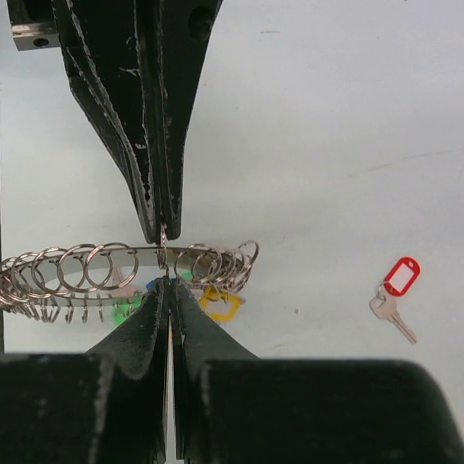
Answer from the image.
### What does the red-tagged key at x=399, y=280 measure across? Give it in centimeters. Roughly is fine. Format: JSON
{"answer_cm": 2}

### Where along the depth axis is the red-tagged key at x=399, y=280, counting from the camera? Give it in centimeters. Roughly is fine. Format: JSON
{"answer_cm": 37}

